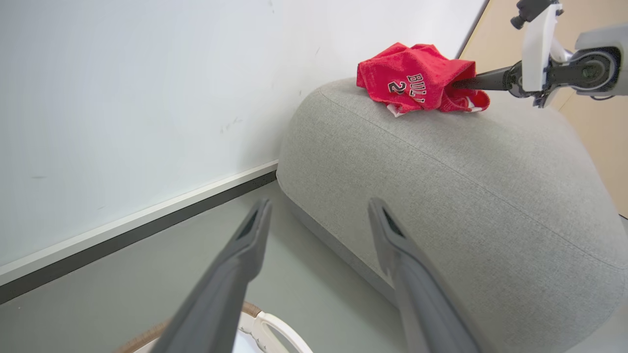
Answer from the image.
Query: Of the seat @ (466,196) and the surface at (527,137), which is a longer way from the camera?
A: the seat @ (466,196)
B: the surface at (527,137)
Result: B
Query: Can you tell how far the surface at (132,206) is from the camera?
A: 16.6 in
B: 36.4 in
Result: A
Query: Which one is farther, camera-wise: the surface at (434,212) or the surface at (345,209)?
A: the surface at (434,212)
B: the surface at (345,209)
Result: B
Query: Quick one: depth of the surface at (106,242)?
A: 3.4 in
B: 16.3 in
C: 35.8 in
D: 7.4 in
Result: B
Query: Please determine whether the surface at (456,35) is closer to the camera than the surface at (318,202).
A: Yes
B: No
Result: B
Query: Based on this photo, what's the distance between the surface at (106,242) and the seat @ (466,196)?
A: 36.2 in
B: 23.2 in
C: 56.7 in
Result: B
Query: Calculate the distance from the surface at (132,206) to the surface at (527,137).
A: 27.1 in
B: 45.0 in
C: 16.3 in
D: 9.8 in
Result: A
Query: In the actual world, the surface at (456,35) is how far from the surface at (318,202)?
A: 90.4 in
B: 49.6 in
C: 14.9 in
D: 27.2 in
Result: B
